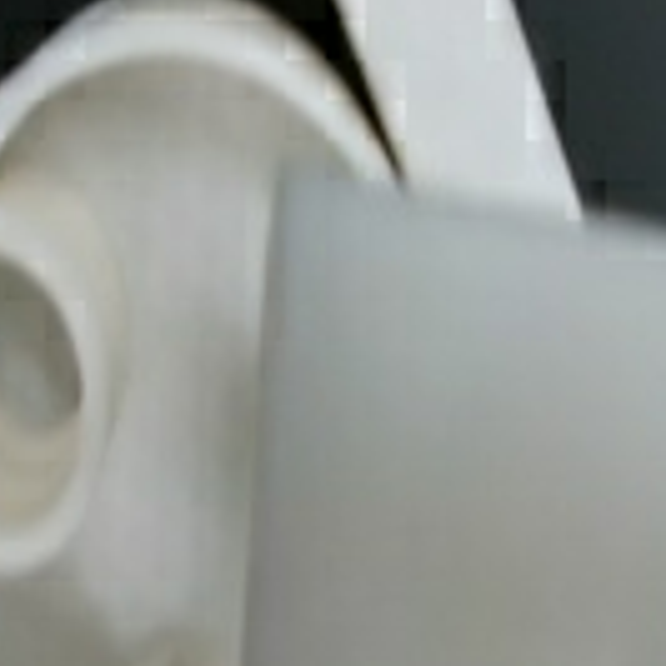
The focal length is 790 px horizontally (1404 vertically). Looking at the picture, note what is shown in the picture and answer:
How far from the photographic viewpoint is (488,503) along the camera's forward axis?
0.061 metres

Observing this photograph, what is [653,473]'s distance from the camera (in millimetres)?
60

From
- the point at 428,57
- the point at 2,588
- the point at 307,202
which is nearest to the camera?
the point at 307,202

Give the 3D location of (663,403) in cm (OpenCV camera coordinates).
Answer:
(2.5, 0.3, 5.9)

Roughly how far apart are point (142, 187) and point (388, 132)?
0.043 meters

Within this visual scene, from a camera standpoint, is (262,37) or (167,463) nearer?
(262,37)

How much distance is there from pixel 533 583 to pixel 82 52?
0.084m

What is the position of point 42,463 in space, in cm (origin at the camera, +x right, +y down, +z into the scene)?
(-5.0, 1.3, 13.6)

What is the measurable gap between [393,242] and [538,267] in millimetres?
11

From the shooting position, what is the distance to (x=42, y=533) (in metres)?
0.123

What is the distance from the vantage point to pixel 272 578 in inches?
2.43

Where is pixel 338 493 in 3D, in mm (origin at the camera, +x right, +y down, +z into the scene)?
(0, 7, 61)

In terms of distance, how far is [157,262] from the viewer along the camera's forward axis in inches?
5.53

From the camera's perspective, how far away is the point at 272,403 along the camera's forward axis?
61 mm

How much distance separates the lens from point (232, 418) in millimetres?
146

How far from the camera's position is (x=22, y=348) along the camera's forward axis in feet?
0.465

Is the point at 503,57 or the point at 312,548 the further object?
the point at 503,57

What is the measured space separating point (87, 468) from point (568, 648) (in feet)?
0.279

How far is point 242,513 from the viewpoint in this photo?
0.490 ft

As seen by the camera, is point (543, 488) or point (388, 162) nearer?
point (543, 488)

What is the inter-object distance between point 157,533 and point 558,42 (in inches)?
3.61

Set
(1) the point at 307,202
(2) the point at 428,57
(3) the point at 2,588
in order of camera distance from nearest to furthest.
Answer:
(1) the point at 307,202
(2) the point at 428,57
(3) the point at 2,588
